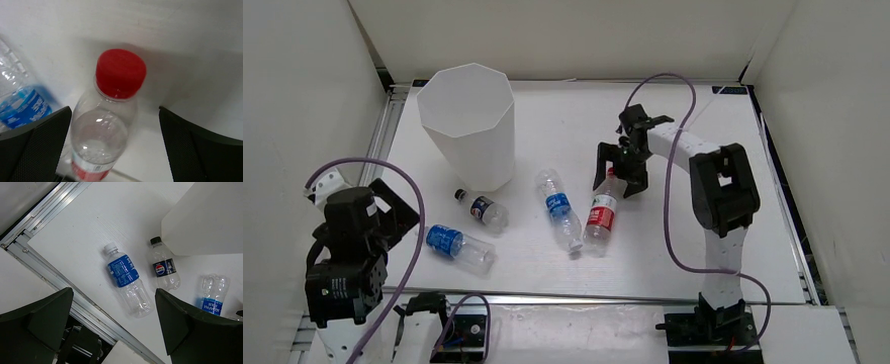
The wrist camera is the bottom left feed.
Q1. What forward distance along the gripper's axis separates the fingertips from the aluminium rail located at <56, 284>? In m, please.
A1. 0.148 m

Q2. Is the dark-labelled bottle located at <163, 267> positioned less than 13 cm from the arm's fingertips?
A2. no

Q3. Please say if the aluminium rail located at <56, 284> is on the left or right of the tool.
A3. left

